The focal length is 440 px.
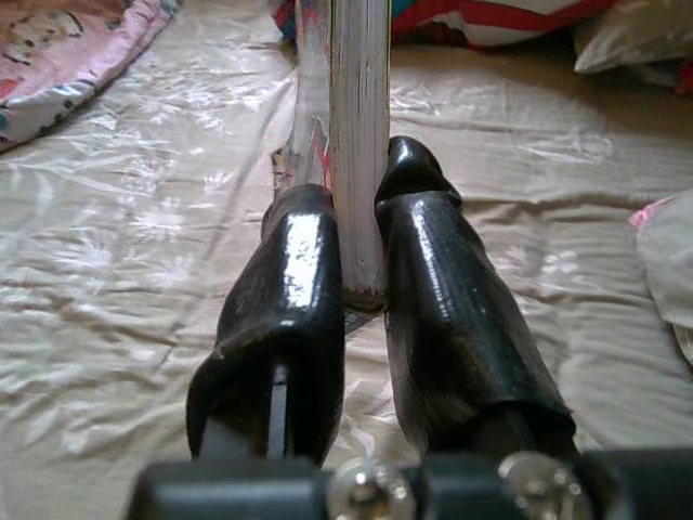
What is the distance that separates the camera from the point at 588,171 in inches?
25.68

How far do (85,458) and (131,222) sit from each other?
1.076 ft

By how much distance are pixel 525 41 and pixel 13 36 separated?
111.8cm

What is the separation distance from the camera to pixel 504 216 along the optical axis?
0.606 meters

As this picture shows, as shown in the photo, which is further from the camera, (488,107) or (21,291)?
(488,107)

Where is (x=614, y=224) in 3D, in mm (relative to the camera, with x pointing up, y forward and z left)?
(46, 582, -367)

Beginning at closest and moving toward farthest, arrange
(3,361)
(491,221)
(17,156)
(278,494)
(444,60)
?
(278,494) → (3,361) → (491,221) → (17,156) → (444,60)

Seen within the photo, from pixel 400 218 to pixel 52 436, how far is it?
494 mm

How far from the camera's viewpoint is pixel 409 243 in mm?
68

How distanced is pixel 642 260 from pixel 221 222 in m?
0.543

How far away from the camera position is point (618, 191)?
617 millimetres

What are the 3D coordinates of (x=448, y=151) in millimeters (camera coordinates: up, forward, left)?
(173, 698, -169)

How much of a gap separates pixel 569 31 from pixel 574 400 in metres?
0.773

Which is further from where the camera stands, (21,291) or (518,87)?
(518,87)

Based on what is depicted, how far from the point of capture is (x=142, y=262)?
0.570 meters

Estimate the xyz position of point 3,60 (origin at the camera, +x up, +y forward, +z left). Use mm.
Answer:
(415, 899, 712)

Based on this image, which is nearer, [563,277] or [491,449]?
[491,449]

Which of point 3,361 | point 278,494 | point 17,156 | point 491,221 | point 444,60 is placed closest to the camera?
point 278,494

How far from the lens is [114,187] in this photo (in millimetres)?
672

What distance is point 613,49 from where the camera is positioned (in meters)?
0.687

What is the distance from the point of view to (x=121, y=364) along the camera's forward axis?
0.471m

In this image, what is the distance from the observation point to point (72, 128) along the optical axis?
778mm

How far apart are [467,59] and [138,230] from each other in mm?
708
